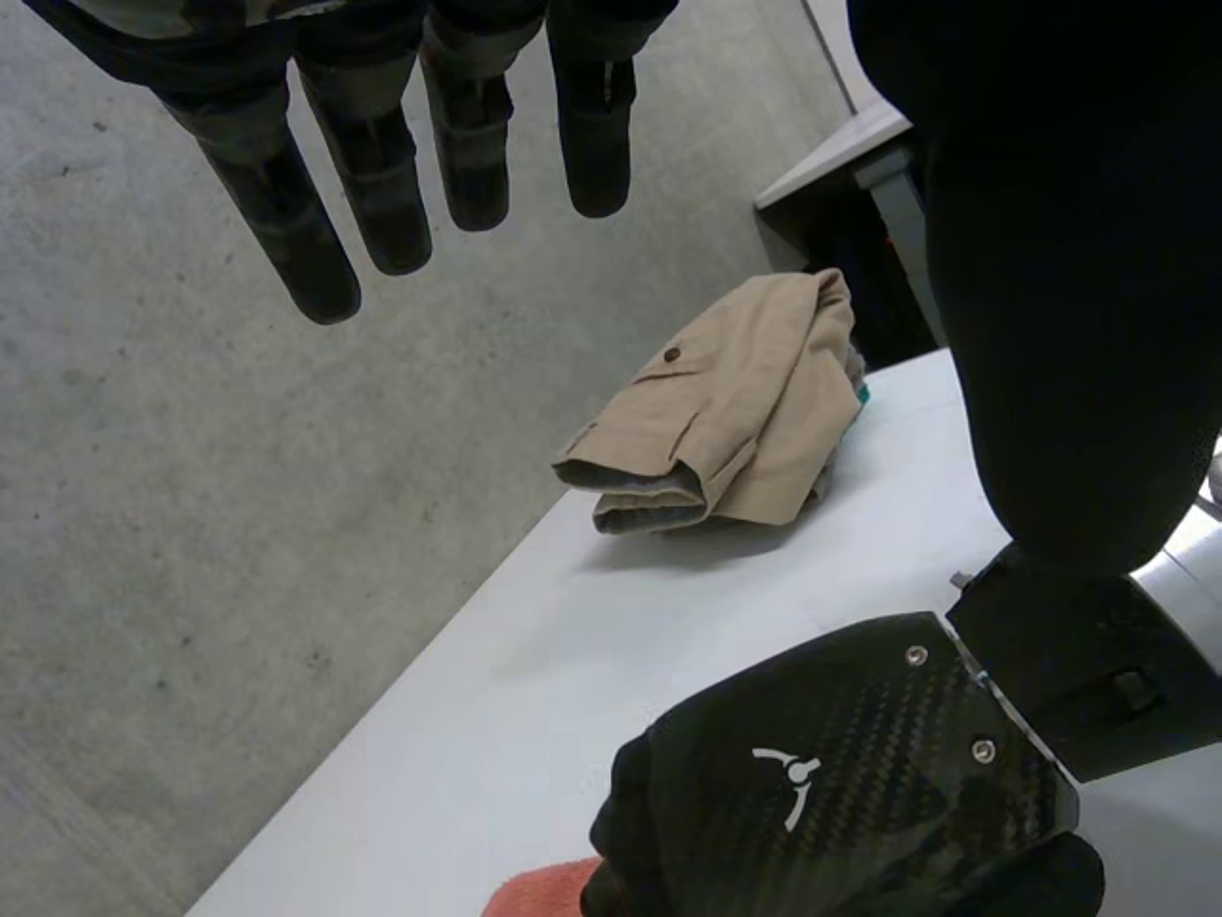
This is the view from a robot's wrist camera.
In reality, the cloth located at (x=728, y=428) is 0.261 m wide.
